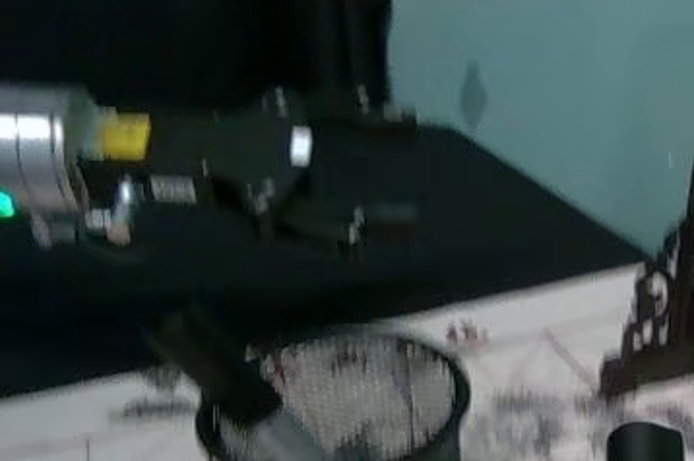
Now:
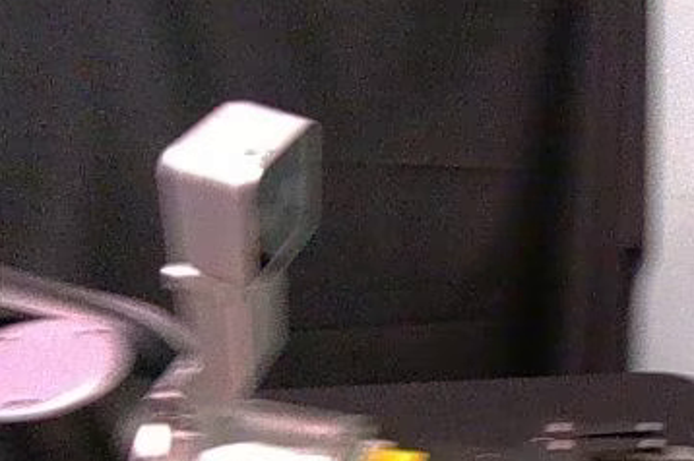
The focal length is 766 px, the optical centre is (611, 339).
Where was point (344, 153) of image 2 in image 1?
out of view
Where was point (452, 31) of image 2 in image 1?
out of view
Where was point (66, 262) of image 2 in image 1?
out of view
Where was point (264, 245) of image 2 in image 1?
out of view
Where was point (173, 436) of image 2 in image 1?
out of view
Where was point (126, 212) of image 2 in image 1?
out of view
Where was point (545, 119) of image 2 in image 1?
out of view
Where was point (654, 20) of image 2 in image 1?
out of view
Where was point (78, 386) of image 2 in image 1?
out of view
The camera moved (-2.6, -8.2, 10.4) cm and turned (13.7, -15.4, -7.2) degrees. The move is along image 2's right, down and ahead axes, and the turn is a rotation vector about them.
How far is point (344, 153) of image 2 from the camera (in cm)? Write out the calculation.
Same point in image 1: out of view, so can't triangulate
Depth ≈ 85.3 cm
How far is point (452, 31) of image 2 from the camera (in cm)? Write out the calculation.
Same point in image 1: out of view, so can't triangulate
Depth ≈ 86.6 cm
